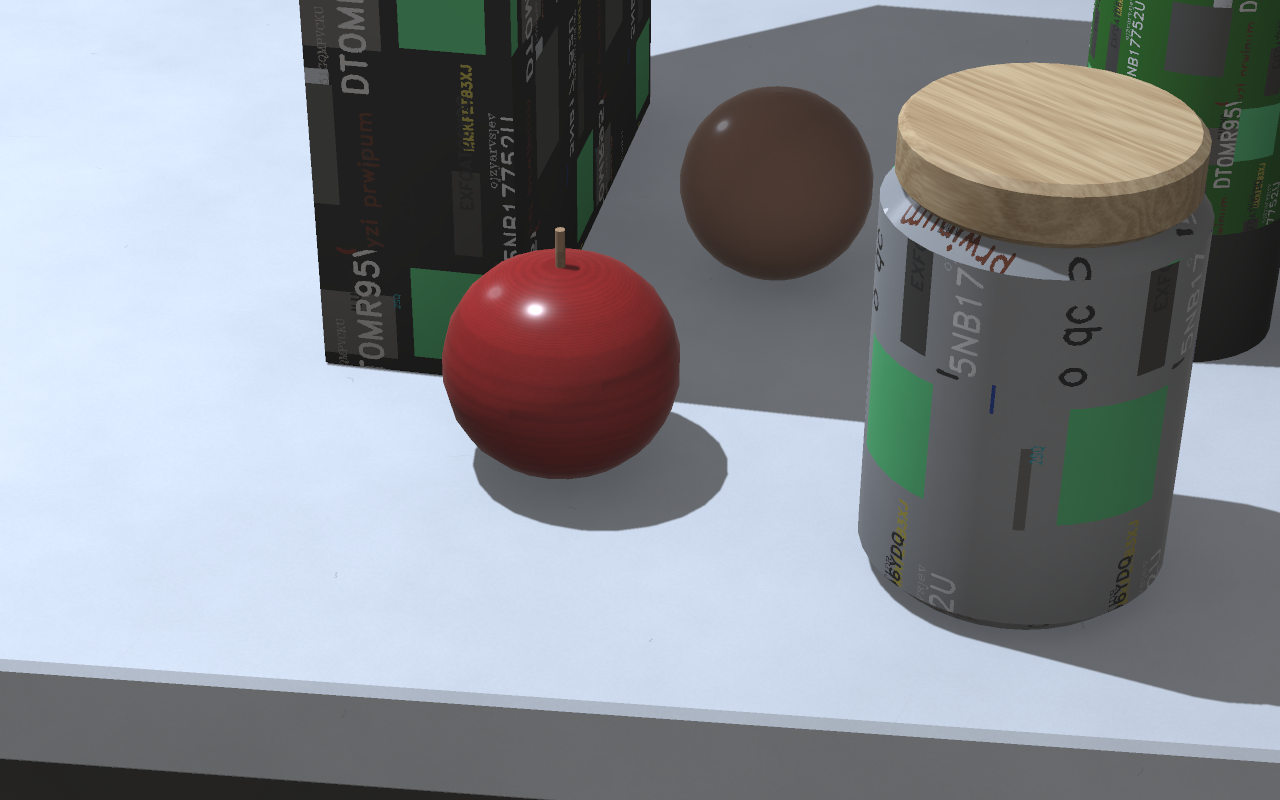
Estimate depth: the jar located at (1032, 341). Answer in cm.
Answer:
49.8 centimetres
What's the distance to the spot at pixel (346, 377) from the camera position? Answer in cm.
Answer:
64.1 centimetres
Any idea how far the spot at pixel (421, 42) is from the ball located at (776, 183)? Answer in cm.
Answer:
11.7 centimetres
Checking: how far is the spot at pixel (687, 338) from my camera right now? Answer in cm.
Answer:
66.1 centimetres
Camera-to-ball located at (776, 183) range? Answer in cm.
Answer:
65.4 centimetres
Report the depth value at the spot at pixel (409, 58). Answer in cm.
Answer:
59.4 centimetres
Find the real distance, not the image one, between the jar located at (1032, 341) and the spot at pixel (1258, 226). Answer in cm.
Answer:
16.4 centimetres
Let me check the distance from the spot at pixel (964, 455) to the spot at pixel (687, 338). Answer in cm.
Answer:
15.8 centimetres
